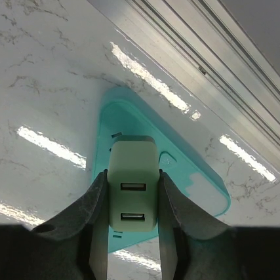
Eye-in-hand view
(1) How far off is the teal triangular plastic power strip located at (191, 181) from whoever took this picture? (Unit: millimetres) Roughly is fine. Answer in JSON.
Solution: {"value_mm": 251}
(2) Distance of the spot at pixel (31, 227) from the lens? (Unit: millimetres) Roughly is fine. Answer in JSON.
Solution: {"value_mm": 241}
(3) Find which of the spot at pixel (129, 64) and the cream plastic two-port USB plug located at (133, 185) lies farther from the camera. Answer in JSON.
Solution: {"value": "spot at pixel (129, 64)"}
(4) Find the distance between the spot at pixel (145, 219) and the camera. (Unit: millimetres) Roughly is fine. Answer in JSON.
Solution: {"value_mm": 132}
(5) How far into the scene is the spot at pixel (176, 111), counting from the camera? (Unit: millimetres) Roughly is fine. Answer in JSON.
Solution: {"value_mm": 218}
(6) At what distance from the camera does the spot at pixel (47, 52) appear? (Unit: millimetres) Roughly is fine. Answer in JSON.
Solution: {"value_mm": 175}
